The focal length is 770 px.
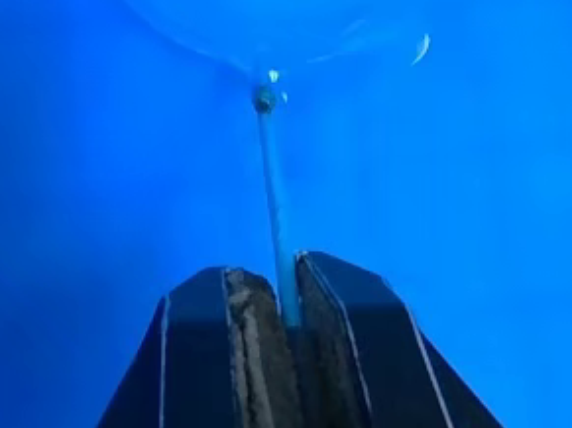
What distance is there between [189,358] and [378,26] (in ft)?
0.329

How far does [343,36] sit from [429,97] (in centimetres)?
2.1

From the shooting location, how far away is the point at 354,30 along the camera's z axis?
0.491ft

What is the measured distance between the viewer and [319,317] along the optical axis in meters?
0.079

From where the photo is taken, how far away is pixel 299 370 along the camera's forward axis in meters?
0.076

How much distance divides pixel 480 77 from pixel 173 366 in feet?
0.363

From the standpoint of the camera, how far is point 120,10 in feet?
0.447

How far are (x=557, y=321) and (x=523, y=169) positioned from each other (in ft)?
0.100

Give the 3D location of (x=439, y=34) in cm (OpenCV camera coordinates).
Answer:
(3.0, -3.6, 15.6)

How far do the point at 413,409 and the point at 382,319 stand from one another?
1.0cm

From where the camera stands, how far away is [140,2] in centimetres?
13.7

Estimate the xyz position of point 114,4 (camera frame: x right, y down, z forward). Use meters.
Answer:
(-0.031, -0.038, 0.136)

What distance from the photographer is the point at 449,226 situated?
153mm

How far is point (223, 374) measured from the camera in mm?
67

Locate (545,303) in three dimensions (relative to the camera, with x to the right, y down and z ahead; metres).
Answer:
(0.051, 0.018, 0.157)

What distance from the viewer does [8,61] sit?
13.0 centimetres

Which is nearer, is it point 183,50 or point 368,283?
point 368,283

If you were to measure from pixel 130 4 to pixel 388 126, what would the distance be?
0.054m

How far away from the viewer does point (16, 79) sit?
0.130 m
